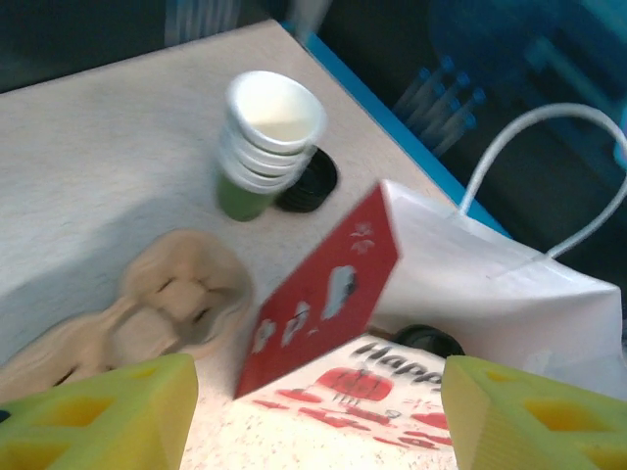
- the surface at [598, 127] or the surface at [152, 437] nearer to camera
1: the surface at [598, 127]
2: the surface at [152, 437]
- 2: the surface at [152, 437]
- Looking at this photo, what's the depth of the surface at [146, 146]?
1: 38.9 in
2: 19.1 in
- 2: 19.1 in
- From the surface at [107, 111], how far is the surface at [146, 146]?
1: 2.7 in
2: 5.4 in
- 1: 2.7 in
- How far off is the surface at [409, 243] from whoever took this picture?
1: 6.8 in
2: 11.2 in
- 2: 11.2 in
